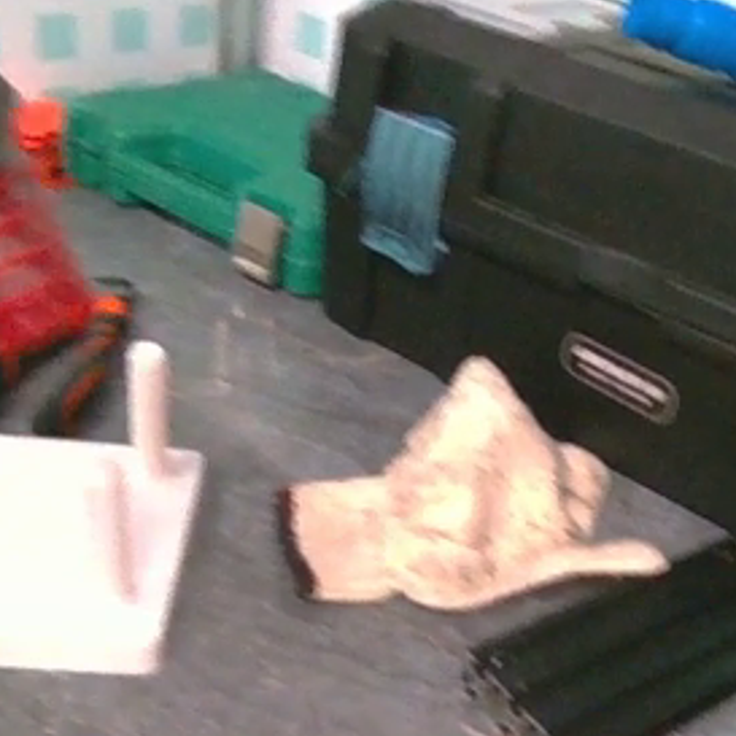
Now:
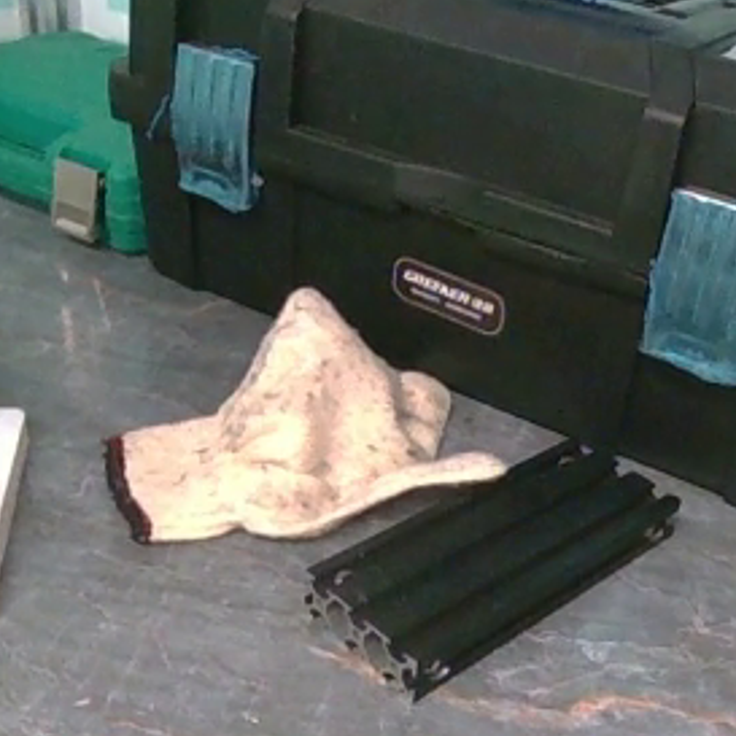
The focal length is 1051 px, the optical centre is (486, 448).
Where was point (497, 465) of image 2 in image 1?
[657, 555]
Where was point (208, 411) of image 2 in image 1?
[374, 469]
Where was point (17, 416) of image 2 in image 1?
[197, 460]
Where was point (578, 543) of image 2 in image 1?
[735, 648]
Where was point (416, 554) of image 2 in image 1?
[575, 644]
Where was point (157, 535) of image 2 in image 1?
[322, 594]
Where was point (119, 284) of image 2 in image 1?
[292, 328]
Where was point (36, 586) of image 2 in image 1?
[206, 634]
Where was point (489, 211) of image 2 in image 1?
[672, 302]
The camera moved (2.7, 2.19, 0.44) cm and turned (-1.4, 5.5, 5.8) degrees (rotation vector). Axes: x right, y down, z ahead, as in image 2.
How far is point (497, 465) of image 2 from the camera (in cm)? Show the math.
Same point in image 1: (657, 555)
Lens distortion: small
Without the rotation = (657, 555) rotated by (1.4, -5.5, -5.8) degrees = (563, 516)
Shift in x = 563 - 497 = 66 px
Pixels from centre = 563 - 486 = 77 px
Depth = (focal length * move right - pixels from centre * move ahead) / shift = (1051 * 2.7 - 77 * 0.44) / 66 = (2837.7 - 33.88) / 66 = 2803.82 / 66 = 42.5 cm
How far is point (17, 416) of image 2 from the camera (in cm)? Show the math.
Same point in image 1: (197, 460)
Lens distortion: small
Without the rotation = (197, 460) rotated by (1.4, -5.5, -5.8) degrees = (87, 470)
Shift in x = 87 - 17 = 70 px
Pixels from centre = 87 - 486 = -399 px
Depth = (focal length * move right - pixels from centre * move ahead) / shift = (1051 * 2.7 - (-399) * 0.44) / 70 = (2837.7 - (-175.56)) / 70 = 3013.26 / 70 = 43.0 cm
